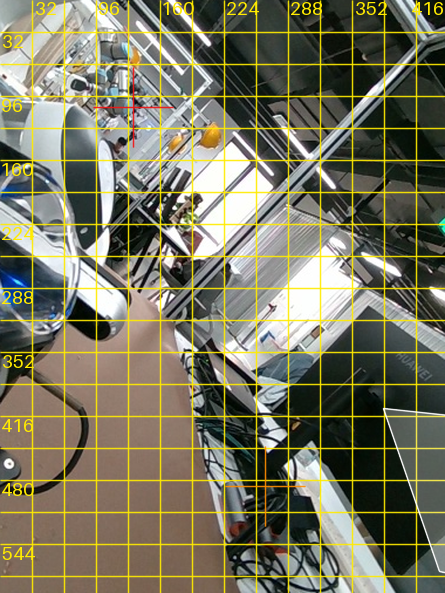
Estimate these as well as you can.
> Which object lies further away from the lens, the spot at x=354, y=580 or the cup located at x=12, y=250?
the spot at x=354, y=580
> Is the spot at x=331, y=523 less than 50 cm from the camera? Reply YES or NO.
NO
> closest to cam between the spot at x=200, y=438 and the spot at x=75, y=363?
the spot at x=75, y=363
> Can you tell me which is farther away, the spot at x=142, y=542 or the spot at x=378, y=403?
the spot at x=378, y=403
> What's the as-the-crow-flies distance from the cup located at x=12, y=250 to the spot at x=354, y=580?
102.9 cm
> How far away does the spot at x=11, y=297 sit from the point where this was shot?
15.3 cm
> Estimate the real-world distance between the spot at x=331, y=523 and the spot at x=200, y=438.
42.4 cm
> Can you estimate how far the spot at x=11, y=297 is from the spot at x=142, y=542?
46.1 cm
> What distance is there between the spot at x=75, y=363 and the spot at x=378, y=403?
60.1 cm
